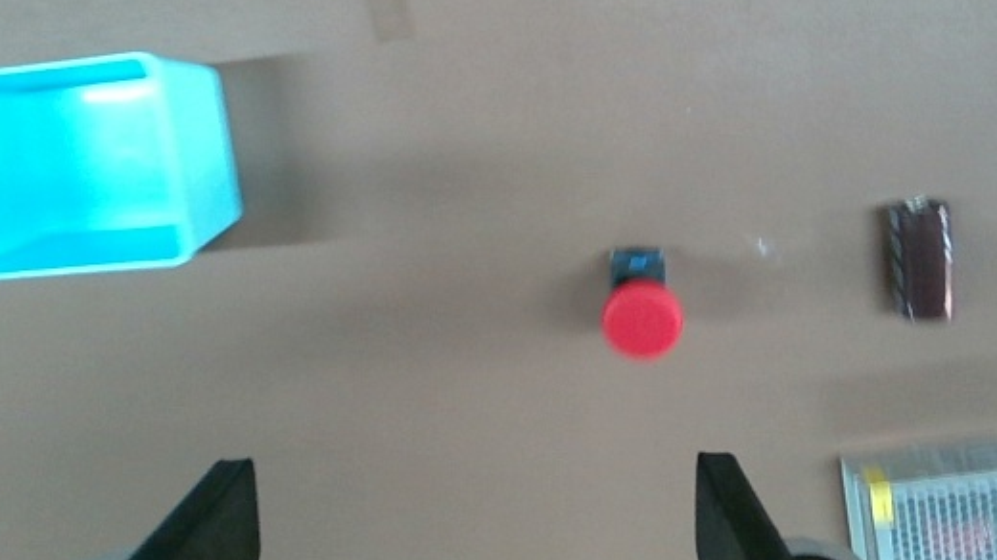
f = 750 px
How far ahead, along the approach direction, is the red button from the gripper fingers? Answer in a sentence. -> Moving straight along its axis, the tool tip reaches the level of the red button after 19.6 centimetres.
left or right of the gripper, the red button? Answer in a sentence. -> Horizontally, the red button is offset from the gripper to the right.
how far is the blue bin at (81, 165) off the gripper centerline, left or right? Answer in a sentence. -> The side offset from the fingertips to the blue bin works out to 26.4 centimetres left.
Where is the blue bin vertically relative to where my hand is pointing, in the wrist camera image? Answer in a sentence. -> The up/down offset of the blue bin from the tool axis, in the gripper frame, is 5.3 centimetres up.
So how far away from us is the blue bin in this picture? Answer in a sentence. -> In camera coordinates, the blue bin has a depth of 45.3 centimetres.
